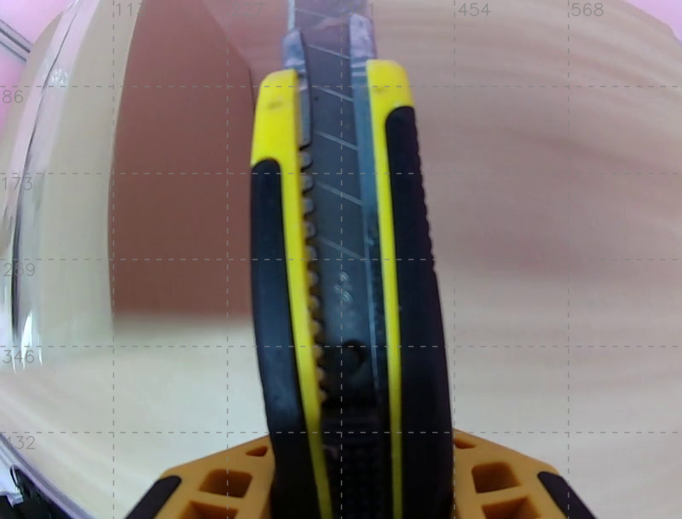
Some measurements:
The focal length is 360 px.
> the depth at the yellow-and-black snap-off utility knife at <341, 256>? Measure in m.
~0.063m
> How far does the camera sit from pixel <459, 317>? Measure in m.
~0.230m
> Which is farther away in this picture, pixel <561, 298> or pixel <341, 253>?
pixel <561, 298>
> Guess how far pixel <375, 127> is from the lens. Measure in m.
~0.062m
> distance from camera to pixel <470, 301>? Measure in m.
~0.230m
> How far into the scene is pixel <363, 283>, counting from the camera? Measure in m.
~0.063m
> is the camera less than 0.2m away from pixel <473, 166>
nope
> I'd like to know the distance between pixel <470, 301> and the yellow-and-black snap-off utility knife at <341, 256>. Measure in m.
~0.187m
